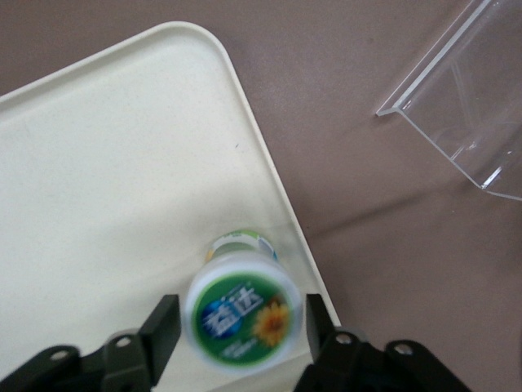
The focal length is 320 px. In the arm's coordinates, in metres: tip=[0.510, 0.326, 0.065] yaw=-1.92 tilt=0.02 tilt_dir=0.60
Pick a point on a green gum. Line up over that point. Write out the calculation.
Green gum: pixel (241, 321)
Where the gripper would land: (244, 304)
Error right in the picture ~ -0.002 m
Error up in the picture ~ -0.006 m
Picture right, in the arm's axes = (cos(yaw), sin(yaw)) = (cos(-1.92), sin(-1.92)) = (-0.342, -0.940)
Picture up, in the arm's axes = (-sin(yaw), cos(yaw)) = (0.940, -0.342)
Move = error right * picture right + error up * picture up = -0.002 * (-0.342, -0.940) + (-0.006) * (0.940, -0.342) = (-0.005, 0.004) m
Target = tip + move = (0.510, 0.326) + (-0.005, 0.004) = (0.505, 0.330) m
Distance to move = sqrt((-0.005)**2 + 0.004**2) = 0.006 m
Lined up to begin with (within 0.02 m)? 0.006 < 0.02, so yes
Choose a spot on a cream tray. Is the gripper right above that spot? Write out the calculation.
Cream tray: pixel (123, 188)
Where the gripper would land: (244, 304)
Error right in the picture ~ -0.088 m
Error up in the picture ~ 0.053 m
Picture right, in the arm's axes = (cos(yaw), sin(yaw)) = (cos(-1.92), sin(-1.92)) = (-0.342, -0.940)
Picture up, in the arm's axes = (-sin(yaw), cos(yaw)) = (0.940, -0.342)
Move = error right * picture right + error up * picture up = -0.088 * (-0.342, -0.940) + 0.053 * (0.940, -0.342) = (0.080, 0.065) m
Target = tip + move = (0.510, 0.326) + (0.080, 0.065) = (0.590, 0.391) m
Distance to move = sqrt(0.080**2 + 0.065**2) = 0.103 m
Lined up (within 0.02 m)? 0.103 >= 0.02, so no
